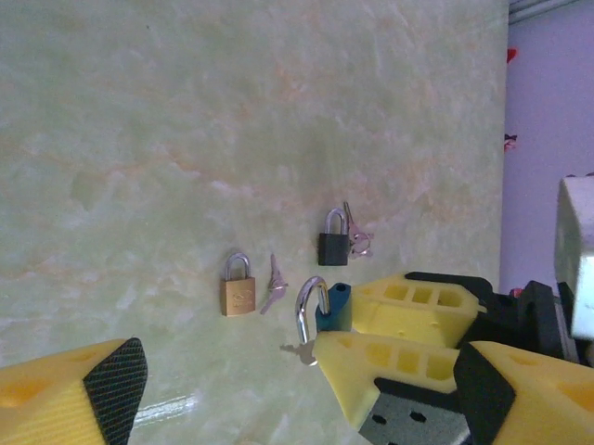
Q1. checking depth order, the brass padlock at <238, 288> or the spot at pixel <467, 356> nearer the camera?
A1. the spot at pixel <467, 356>

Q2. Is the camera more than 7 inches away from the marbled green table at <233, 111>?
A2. yes

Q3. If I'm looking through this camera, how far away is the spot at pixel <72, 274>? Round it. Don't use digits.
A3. eight inches

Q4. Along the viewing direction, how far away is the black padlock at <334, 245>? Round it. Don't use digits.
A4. twelve inches

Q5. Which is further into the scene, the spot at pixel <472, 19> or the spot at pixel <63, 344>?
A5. the spot at pixel <472, 19>

